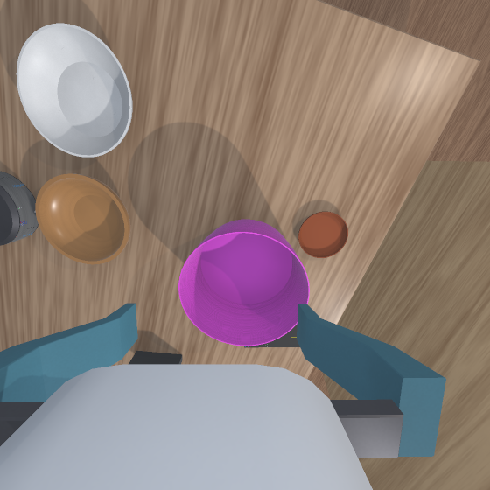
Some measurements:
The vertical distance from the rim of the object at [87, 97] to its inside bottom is 0.022 m.
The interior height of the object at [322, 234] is 0.007 m.
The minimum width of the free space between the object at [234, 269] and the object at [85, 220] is 0.080 m.
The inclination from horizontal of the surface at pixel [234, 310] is 84°.
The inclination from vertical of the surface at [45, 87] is 48°.
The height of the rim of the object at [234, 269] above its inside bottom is 0.070 m.
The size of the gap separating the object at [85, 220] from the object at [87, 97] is 0.019 m.
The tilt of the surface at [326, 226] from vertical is 90°.
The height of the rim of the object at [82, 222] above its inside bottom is 0.024 m.
